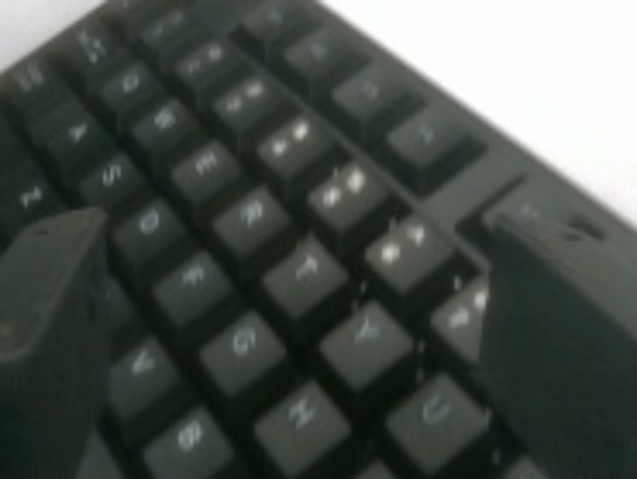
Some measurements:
> Please report the distance between the lens and the spot at (x=170, y=325). Report lengths in millimetres. A rough figure will do. Number only.
152
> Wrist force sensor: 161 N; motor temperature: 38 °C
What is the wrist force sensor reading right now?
The wrist force sensor reads 161 N.
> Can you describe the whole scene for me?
A black keyboard with pale lettering fills most of the view, set at an angle against a bright white background. Two dark gripper fingers reach in from the left and right sides. The picture is somewhat blurry.
> Estimate the distance that separates the spot at (x=136, y=211) and the keys at (x=259, y=125). Report lengths in millimetres. A rough figure will do. Number only.
35
> Depth estimate for the spot at (x=335, y=415), please. Report lengths in millimetres. A rough figure will do. Number only.
136
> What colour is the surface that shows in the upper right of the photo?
It is a plain, bright white surface.
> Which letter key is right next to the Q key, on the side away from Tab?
The W key is next to the Q key.
> The spot at (x=170, y=325) is how far from the spot at (x=439, y=105) in millimetres? A rough figure will do. Number only.
77
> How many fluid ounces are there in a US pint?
16 fluid ounces
